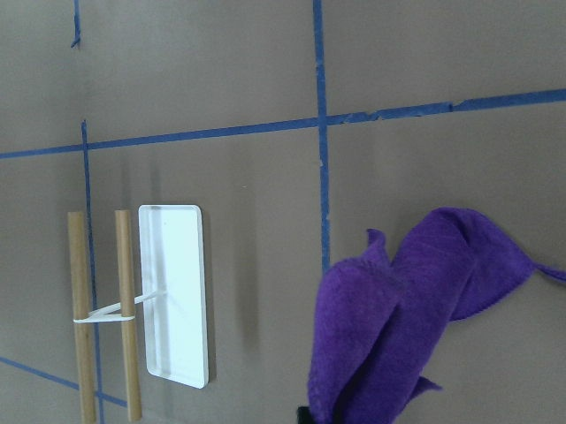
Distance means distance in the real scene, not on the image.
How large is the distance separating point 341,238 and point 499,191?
6.14 inches

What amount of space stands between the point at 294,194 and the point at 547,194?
241 millimetres

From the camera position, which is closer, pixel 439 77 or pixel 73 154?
pixel 439 77

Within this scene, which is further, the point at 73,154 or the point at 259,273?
the point at 73,154

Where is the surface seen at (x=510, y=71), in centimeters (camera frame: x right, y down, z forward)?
(19.4, -12.0, 34.9)

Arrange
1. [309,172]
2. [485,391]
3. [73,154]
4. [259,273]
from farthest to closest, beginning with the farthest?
[73,154]
[259,273]
[309,172]
[485,391]

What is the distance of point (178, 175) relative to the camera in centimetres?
54.5

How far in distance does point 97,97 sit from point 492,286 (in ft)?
1.898

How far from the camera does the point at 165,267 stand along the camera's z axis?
564 millimetres

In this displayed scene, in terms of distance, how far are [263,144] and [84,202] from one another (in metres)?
0.346

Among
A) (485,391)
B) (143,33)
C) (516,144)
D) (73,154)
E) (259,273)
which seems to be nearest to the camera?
(516,144)

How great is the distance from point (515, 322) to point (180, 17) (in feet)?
1.674

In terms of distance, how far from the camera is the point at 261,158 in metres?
0.479

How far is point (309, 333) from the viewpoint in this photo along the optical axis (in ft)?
1.521

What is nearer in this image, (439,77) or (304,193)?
(439,77)

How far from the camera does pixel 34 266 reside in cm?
73.0

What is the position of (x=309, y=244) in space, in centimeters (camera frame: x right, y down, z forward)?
(2.9, 3.7, 45.5)

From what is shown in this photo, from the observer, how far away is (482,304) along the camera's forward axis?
0.365 meters

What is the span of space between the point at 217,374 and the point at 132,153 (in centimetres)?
32.9

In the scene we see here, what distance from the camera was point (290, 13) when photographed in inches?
17.60

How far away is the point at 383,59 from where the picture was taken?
401mm

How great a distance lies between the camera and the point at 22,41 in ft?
2.296

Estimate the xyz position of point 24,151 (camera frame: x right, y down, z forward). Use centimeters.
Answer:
(-45.9, -10.5, 72.1)
